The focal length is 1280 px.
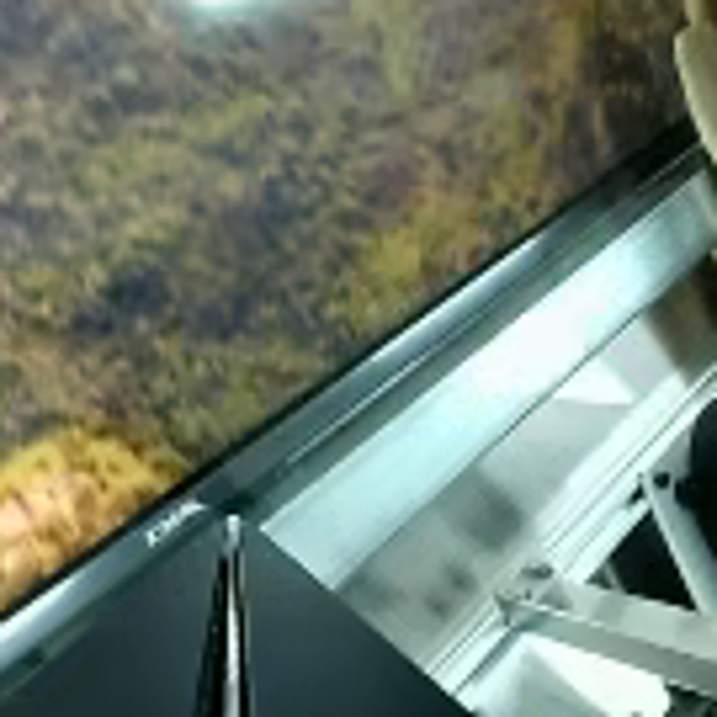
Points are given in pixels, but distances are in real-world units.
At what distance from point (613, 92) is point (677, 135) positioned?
60 mm

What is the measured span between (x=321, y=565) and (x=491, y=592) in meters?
0.093

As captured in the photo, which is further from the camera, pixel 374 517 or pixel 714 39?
pixel 714 39

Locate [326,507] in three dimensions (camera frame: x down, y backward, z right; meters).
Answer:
(0.061, -0.521, -0.013)

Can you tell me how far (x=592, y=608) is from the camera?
52.8 cm

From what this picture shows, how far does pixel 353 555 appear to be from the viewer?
1.724 ft

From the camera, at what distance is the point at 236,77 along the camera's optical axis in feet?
1.739

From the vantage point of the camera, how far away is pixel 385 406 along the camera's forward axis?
0.559 metres

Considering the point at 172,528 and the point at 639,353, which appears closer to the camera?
the point at 172,528

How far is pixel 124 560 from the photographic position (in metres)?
0.458

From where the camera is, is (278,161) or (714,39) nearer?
(278,161)

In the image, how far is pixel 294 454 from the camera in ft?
1.723

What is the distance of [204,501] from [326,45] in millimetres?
217

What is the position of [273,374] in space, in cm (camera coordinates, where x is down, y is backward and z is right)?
(0.6, -51.7, -3.4)

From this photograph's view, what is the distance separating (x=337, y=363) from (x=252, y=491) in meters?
0.071

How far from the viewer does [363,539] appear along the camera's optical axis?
53.0 centimetres

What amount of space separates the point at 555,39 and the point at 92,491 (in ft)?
1.252

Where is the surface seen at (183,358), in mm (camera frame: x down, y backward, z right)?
(0, -487, -67)

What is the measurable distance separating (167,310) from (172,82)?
0.094 m

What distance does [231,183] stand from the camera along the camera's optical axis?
1.700 feet

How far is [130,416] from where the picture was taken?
1.530 feet
